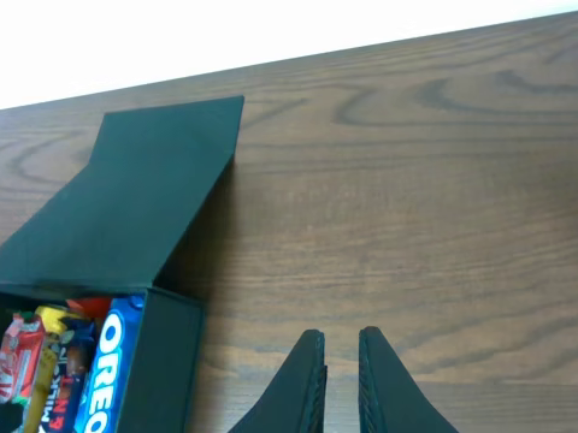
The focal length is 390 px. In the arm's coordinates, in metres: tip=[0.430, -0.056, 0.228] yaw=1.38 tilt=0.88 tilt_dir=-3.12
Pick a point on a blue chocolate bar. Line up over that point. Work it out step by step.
Blue chocolate bar: at (107, 377)
Where the gripper would land: (411, 380)
Gap right in the image ~ -0.215 m
Gap up in the image ~ 0.000 m
Image right, in the arm's axes = (cos(yaw), sin(yaw)) = (cos(1.38), sin(1.38)) = (0.190, 0.982)
Image up, in the arm's axes = (-sin(yaw), cos(yaw)) = (-0.982, 0.190)
Move = gap right * image right + gap up * image up = -0.215 * (0.190, 0.982) + 0.000 * (-0.982, 0.190) = (-0.041, -0.211) m
New position = tip + move = (0.430, -0.056) + (-0.041, -0.211) = (0.389, -0.267) m
Length of the move = sqrt((-0.041)**2 + (-0.211)**2) = 0.215 m
Lined up before moving (within 0.02 m)? 0.215 >= 0.02, so no
